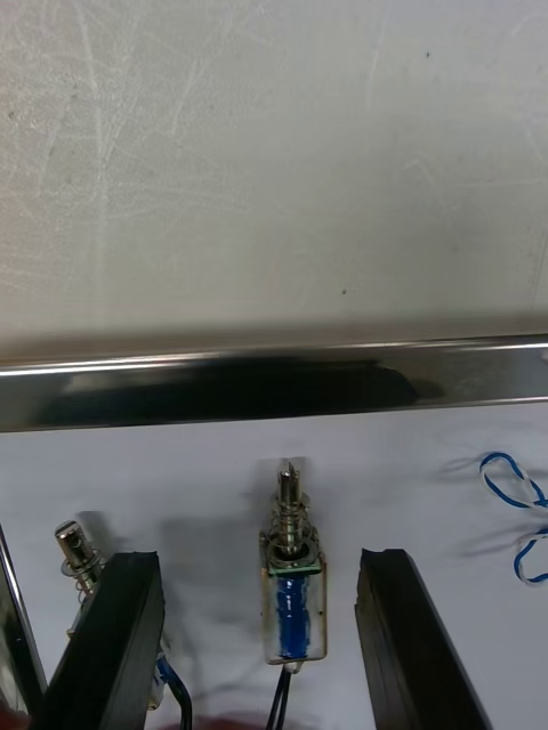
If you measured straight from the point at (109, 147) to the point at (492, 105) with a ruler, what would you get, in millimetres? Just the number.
76

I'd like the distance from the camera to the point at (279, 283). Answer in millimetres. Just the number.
97

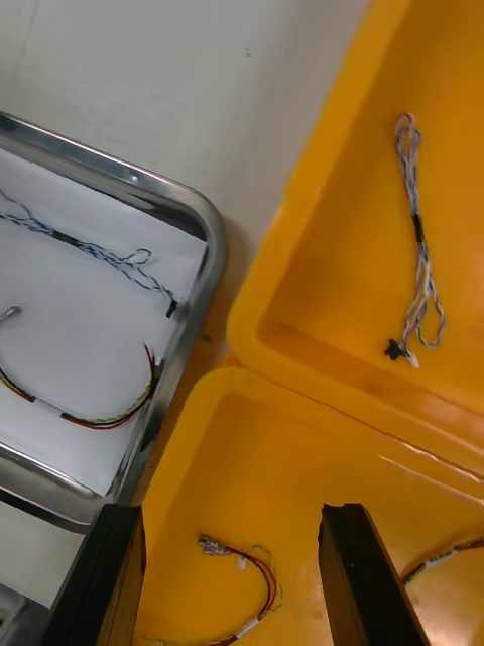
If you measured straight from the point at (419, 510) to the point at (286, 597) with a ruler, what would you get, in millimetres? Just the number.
125

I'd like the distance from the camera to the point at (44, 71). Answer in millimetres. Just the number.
264

